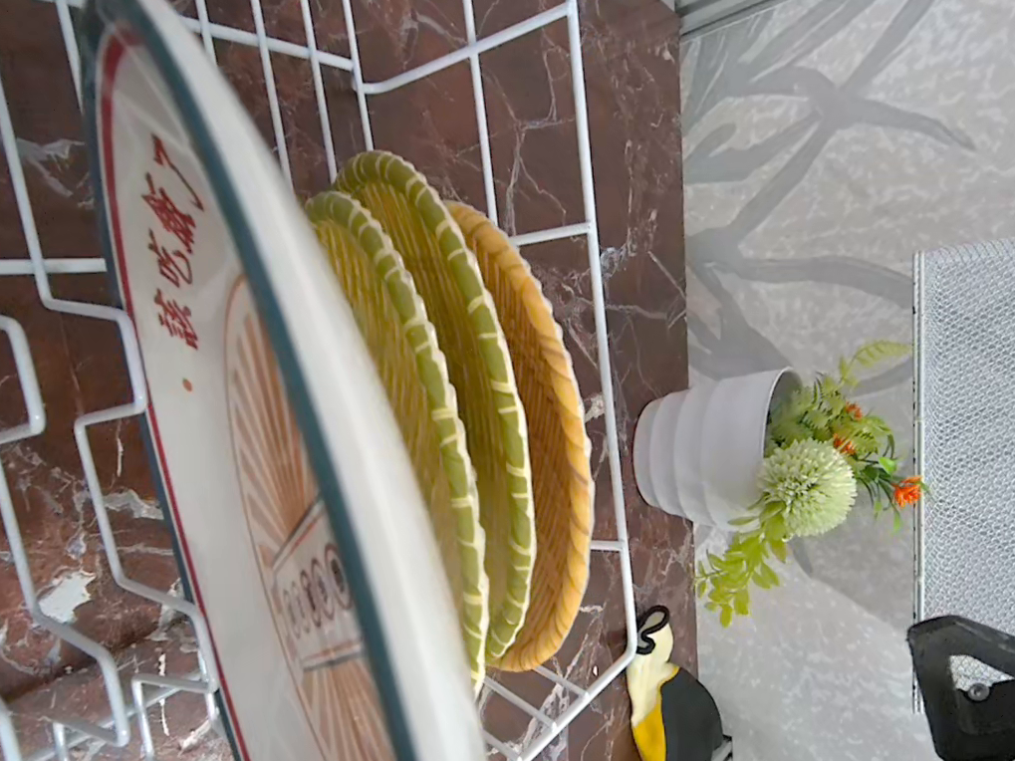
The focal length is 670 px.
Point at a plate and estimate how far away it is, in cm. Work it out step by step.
Location: (385, 301)
Edge pixels: (341, 193), (488, 598)
Size in the image = sqrt((488 - 341)^2 + (598 - 193)^2) = 431 px
Physical size ≈ 11.8 cm
Depth = focal length * physical size / size in the image = 670 * 11.8 / 431 = 18.3 cm
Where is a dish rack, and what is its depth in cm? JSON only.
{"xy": [139, 690], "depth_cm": 26.5}
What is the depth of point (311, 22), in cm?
31.9
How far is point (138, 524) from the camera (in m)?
0.267
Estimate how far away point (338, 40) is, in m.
0.335
